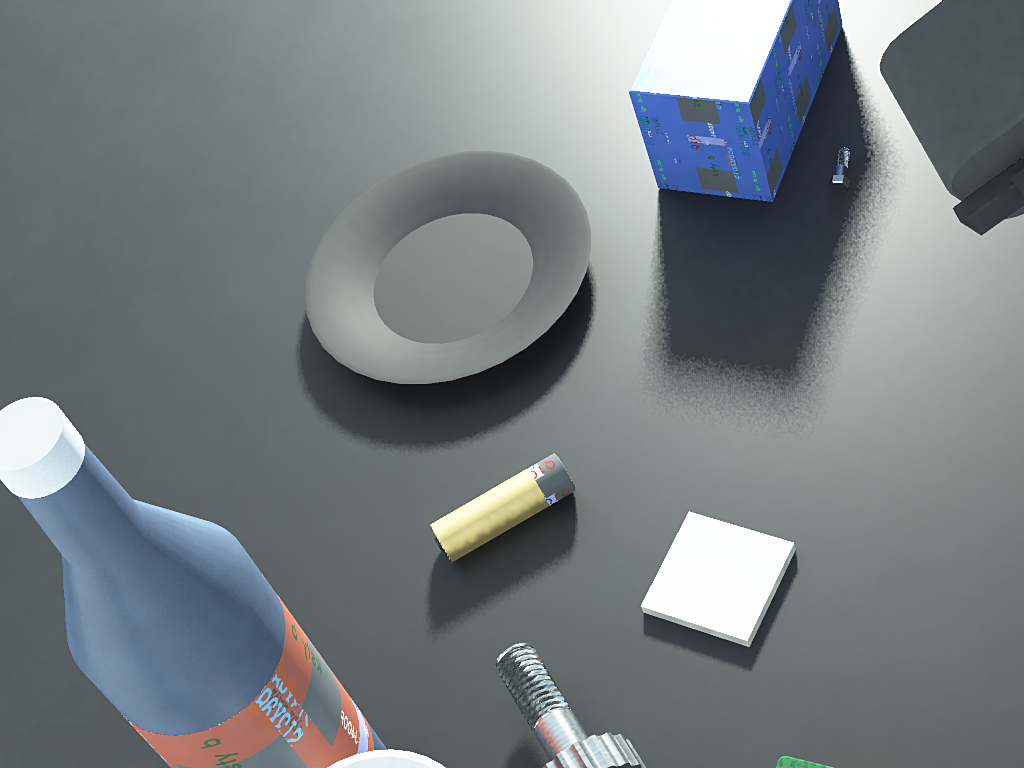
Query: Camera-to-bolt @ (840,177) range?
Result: 1011 mm
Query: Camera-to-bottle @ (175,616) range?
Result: 708 mm
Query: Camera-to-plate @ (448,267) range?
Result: 1054 mm
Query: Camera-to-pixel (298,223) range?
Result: 1110 mm
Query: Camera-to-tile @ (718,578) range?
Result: 894 mm
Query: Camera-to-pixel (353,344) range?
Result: 1027 mm
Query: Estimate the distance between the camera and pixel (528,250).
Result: 1046 mm
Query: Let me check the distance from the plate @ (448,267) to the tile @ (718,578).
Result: 256 mm
